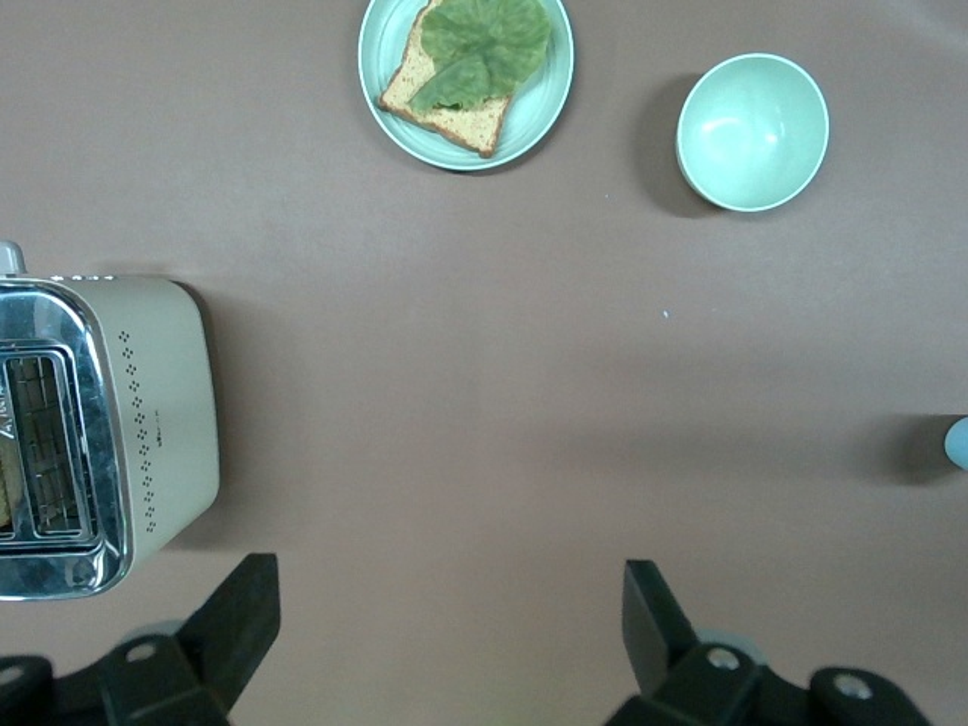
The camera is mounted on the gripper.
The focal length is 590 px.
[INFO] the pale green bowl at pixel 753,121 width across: 12.9 centimetres
